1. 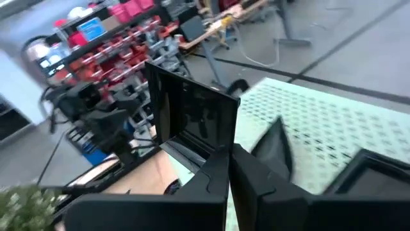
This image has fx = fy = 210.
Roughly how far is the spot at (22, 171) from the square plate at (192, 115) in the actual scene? About 4.768 m.
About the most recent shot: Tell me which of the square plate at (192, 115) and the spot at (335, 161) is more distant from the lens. The spot at (335, 161).
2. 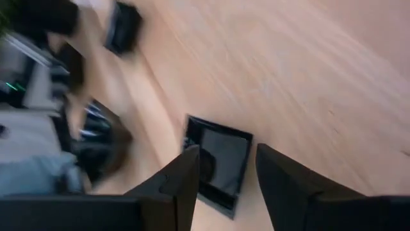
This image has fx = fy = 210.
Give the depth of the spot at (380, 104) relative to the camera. About 0.107 m.
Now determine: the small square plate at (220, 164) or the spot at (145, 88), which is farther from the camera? The spot at (145, 88).
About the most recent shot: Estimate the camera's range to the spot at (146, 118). About 0.235 m.
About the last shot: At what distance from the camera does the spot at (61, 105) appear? About 0.407 m.
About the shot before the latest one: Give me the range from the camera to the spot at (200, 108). About 0.116 m.
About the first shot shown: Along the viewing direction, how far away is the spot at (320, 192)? About 0.186 m.
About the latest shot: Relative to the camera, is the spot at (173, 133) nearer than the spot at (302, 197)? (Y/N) N.
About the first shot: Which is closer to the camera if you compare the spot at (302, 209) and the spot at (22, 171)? The spot at (302, 209).
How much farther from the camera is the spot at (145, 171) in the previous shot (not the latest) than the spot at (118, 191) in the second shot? 0.329 m.
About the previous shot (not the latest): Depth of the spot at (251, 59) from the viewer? About 3.097 m.
